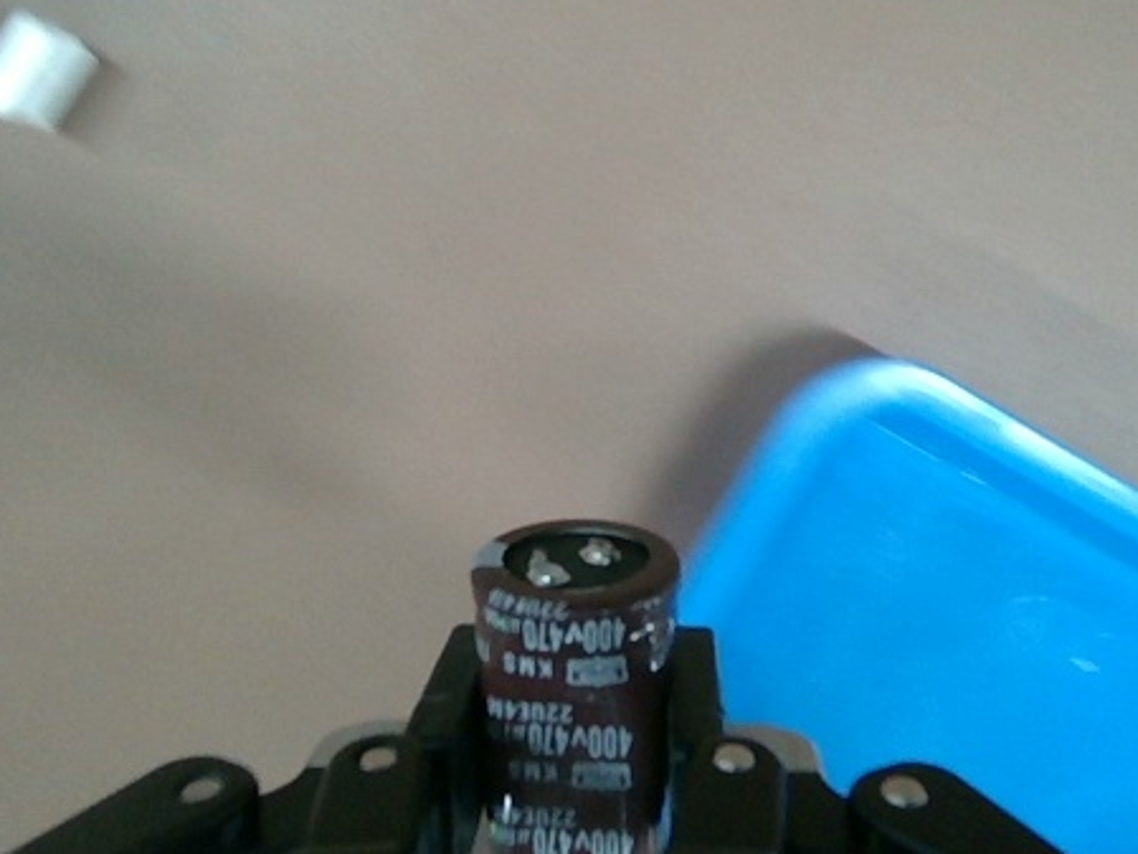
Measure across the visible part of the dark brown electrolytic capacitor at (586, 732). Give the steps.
Real size ≈ 2.4 cm
Edges: (487, 732), (662, 732)
Apparent size = 662 - 487 = 175 px
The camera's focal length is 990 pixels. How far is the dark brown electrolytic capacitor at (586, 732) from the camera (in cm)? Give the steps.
Distance from the camera = focal length · real size / apparent size = 990 · 2.4 / 175 = 13.6 cm
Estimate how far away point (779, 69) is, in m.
0.296
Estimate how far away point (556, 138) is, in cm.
29.1
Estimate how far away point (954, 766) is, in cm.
34.0
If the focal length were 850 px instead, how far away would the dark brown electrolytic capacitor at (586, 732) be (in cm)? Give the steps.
Distance from the camera = focal length · real size / apparent size = 850 · 2.4 / 175 = 11.7 cm
